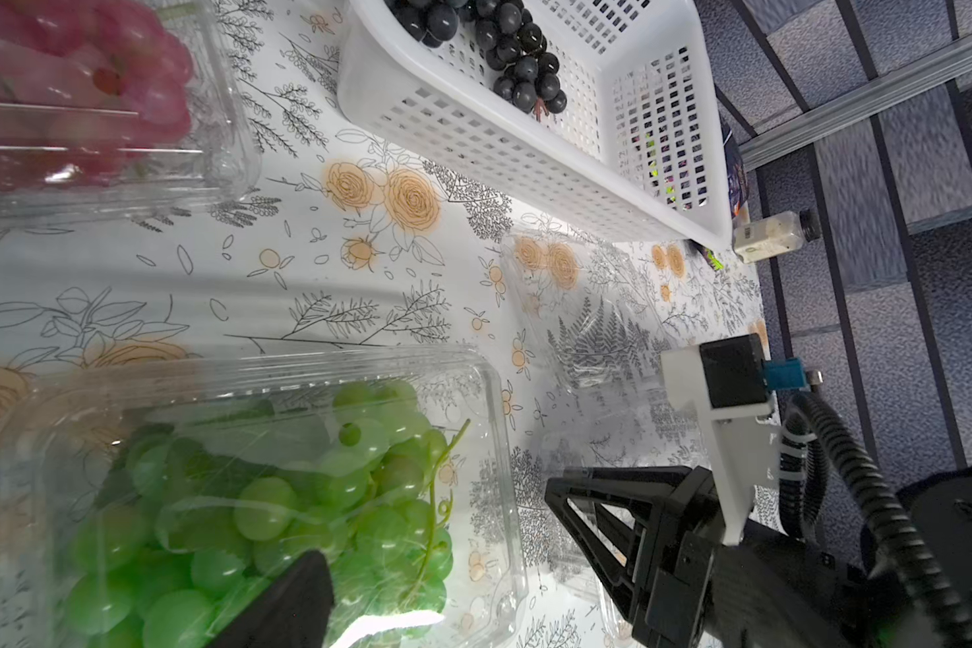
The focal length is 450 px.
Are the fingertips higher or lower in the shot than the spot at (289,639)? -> higher
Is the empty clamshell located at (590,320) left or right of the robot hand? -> right
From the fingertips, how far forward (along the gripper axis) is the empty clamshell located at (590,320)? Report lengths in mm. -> 291
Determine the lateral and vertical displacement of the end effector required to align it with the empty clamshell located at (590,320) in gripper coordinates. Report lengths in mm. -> right: 66 / down: 95
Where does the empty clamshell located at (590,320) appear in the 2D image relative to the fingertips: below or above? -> above
